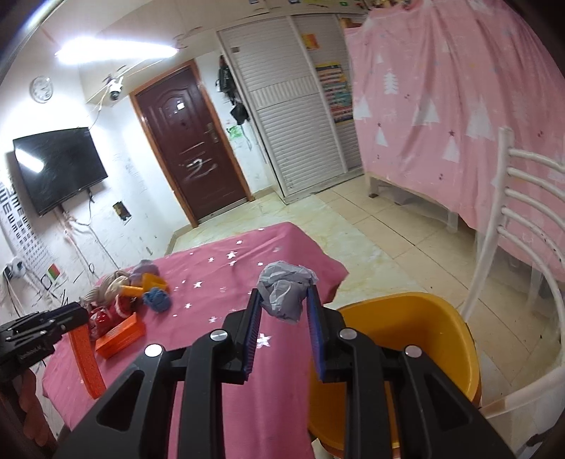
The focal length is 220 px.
Guess how far the point at x=357, y=110 is from the lens.
[a] 8.3 feet
[b] 14.6 feet
[c] 25.7 feet
[d] 4.7 feet
[d] 4.7 feet
What's the straight distance from the point at x=442, y=281 over to the point at x=210, y=94?
[a] 9.2 feet
[b] 28.9 feet
[c] 19.8 feet
[d] 13.5 feet
[a] 9.2 feet
What depth does the camera see the point at x=442, y=281 at?
[a] 4.7 feet
[b] 7.4 feet
[c] 3.0 feet
[d] 11.7 feet
[c] 3.0 feet
